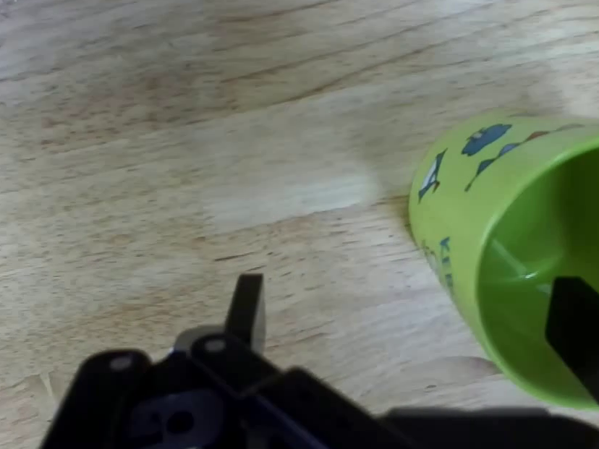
(1) From the viewpoint of this shot, is the point at (26, 123) under 14 centimetres away? Return a boolean.
Solution: false
(2) Which is more close to camera, the point at (137, 27) or the point at (33, 366)?
Solution: the point at (137, 27)
(3) Report the depth value at the point at (433, 41).
Solution: 22.0 centimetres
(4) Tell me the distance from the viewpoint to the point at (572, 413).
Solution: 25.9 centimetres
(5) Please tell me the depth of the point at (210, 184) as seen from the camera.
Solution: 23.7 centimetres
